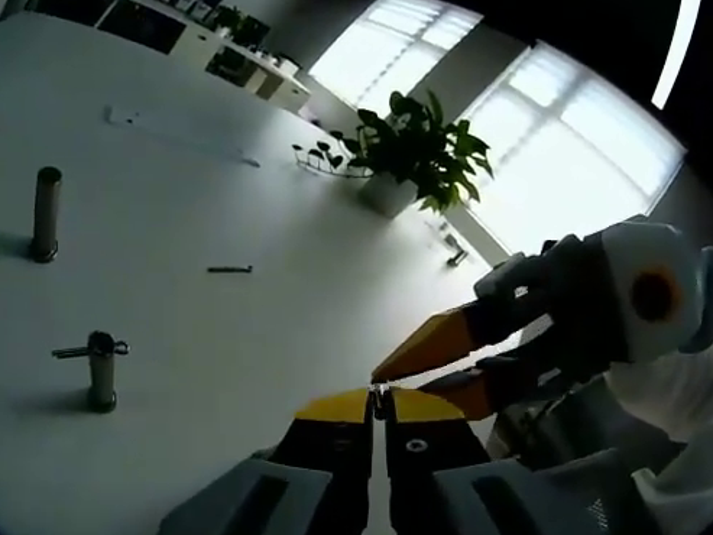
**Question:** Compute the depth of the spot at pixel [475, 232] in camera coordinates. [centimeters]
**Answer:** 229.0 centimeters.

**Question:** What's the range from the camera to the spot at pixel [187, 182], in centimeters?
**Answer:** 32.4 centimeters.

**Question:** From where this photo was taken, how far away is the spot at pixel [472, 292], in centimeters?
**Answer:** 91.9 centimeters.

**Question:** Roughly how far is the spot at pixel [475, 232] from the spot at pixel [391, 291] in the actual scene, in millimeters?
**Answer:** 2013 millimeters.

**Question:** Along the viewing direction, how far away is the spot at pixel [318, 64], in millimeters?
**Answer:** 3566 millimeters.

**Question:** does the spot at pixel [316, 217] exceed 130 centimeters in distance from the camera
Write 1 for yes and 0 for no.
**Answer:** 0

